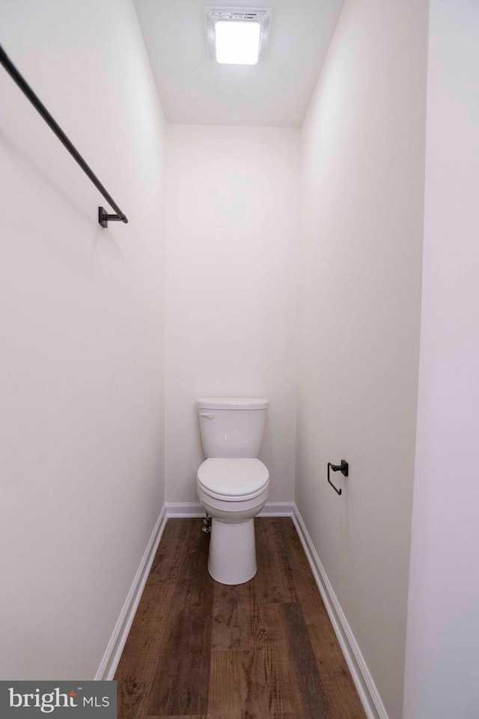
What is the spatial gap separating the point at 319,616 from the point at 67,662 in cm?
96

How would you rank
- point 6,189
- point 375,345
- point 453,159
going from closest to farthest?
point 6,189
point 453,159
point 375,345

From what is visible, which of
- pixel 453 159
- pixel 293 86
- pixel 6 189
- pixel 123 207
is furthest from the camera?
pixel 293 86

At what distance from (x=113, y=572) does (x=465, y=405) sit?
1201 mm

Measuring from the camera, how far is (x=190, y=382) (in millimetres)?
1928

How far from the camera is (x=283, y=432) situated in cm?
198

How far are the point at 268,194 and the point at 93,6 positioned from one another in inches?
47.2

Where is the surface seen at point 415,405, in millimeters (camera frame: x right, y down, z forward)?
(425, 111, 727)

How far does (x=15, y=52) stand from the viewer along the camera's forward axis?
0.55 meters

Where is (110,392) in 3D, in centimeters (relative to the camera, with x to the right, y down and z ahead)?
(-44, 11, 103)

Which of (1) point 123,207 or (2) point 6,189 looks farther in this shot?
(1) point 123,207

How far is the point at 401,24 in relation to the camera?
793 mm

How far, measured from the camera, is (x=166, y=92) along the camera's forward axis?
64.5 inches

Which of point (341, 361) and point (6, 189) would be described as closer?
point (6, 189)

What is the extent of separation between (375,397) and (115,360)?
0.88 m

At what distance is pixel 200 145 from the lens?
1.87 meters

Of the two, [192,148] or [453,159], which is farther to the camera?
[192,148]

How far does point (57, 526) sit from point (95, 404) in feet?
1.07

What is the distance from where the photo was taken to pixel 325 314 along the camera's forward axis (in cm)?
141

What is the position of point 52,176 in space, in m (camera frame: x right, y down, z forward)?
(-0.42, -0.41, 0.67)

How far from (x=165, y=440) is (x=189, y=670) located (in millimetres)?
1103

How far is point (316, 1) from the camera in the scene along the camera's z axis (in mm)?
1191

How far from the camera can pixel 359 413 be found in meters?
1.04
